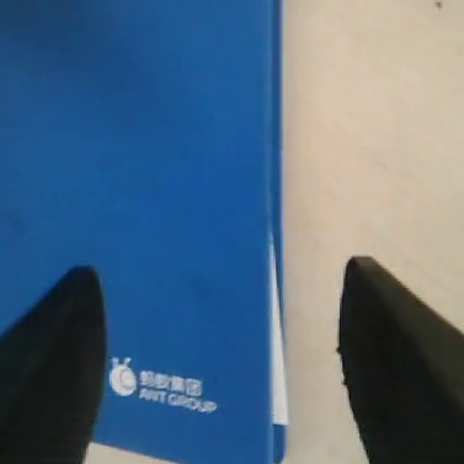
Distance from the claw tips to the blue binder near 84,96 is estimated at 0.10 meters.
